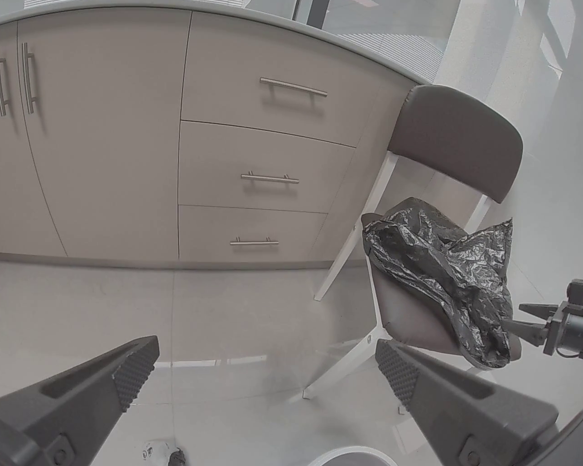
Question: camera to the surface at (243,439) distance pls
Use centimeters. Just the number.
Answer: 46.2

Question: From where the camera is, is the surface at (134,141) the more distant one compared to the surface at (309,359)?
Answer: No

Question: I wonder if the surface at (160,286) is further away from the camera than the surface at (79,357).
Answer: Yes

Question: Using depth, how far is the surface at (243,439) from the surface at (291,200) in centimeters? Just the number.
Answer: 65.7

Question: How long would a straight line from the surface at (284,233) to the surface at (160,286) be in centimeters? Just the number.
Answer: 46.3

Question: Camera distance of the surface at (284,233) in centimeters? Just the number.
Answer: 75.4

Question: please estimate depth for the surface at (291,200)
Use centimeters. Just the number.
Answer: 66.8

